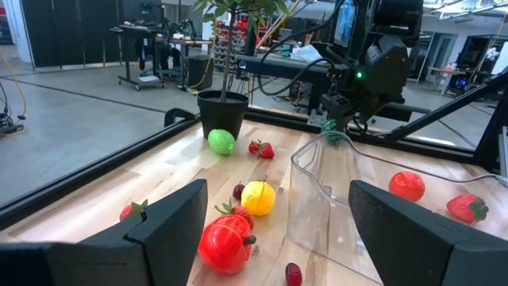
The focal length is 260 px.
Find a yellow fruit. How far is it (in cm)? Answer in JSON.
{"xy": [258, 194], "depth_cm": 36.3}
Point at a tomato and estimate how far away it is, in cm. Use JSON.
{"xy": [225, 247], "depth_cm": 25.5}
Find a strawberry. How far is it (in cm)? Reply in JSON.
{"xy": [466, 206], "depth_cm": 41.2}
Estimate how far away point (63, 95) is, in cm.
325.8
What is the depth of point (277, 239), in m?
0.330
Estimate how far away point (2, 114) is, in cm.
241.0
